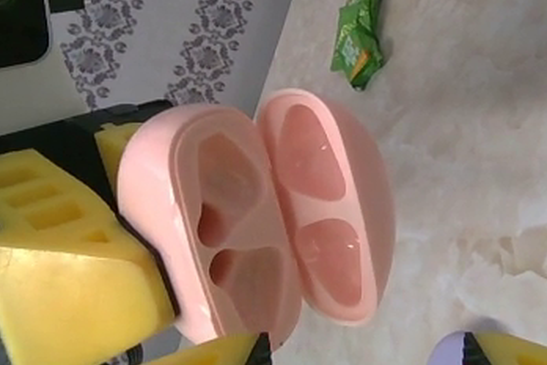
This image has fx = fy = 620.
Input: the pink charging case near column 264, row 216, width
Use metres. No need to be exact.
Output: Around 0.05 m.
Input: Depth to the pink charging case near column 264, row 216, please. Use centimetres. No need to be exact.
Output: Around 12 cm.
